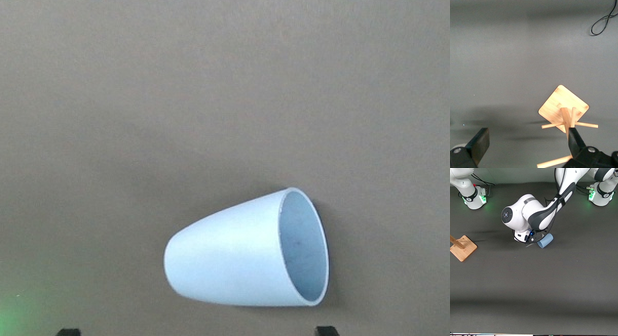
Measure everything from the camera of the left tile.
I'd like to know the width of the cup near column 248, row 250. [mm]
69 mm.
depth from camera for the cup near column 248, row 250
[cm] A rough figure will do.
24 cm.
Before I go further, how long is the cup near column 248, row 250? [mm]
117 mm.
